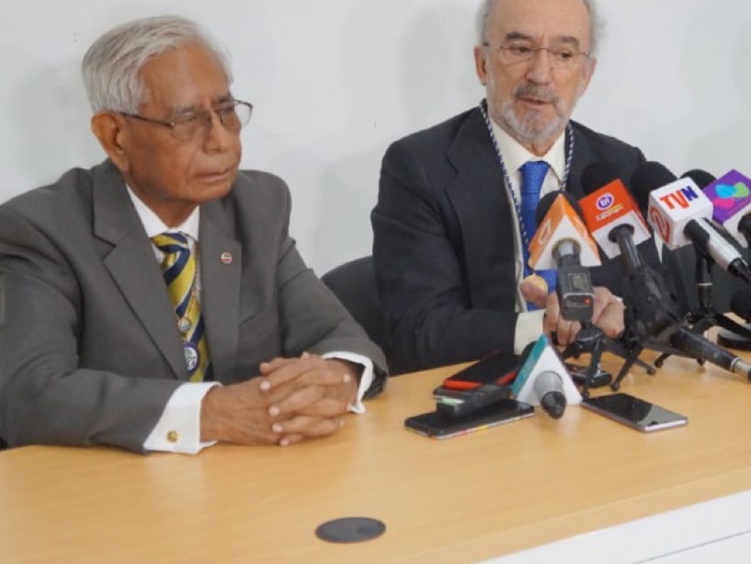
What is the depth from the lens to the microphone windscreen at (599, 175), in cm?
239.1
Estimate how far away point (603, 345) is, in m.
2.299
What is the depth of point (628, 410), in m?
2.221
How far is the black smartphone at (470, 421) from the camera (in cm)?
221.1
